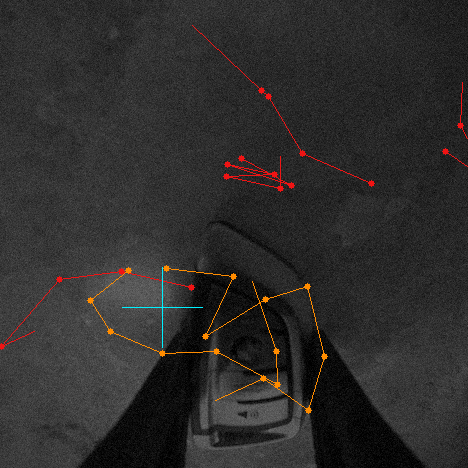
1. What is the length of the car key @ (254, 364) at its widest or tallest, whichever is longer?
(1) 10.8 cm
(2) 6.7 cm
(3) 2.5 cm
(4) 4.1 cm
(2) 6.7 cm
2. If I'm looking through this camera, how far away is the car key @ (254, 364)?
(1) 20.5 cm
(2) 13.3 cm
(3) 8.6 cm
(3) 8.6 cm
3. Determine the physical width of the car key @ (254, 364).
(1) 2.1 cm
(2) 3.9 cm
(2) 3.9 cm
